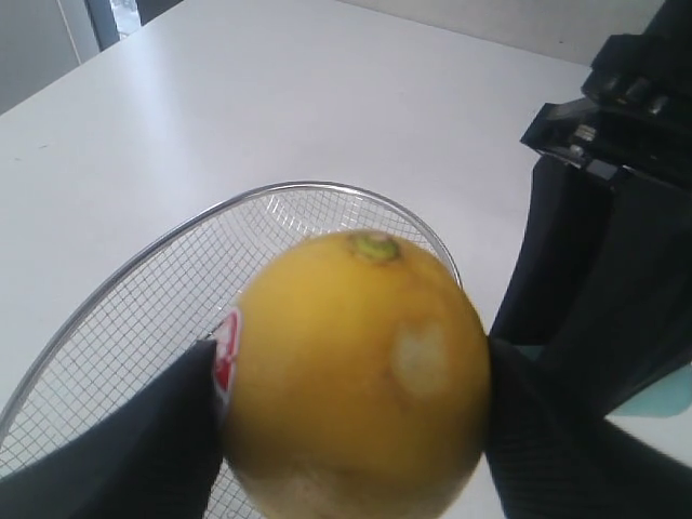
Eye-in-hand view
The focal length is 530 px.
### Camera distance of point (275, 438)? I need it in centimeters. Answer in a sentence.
Its depth is about 9.2 cm.

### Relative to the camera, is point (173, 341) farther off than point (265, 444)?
Yep.

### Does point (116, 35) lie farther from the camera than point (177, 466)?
Yep.

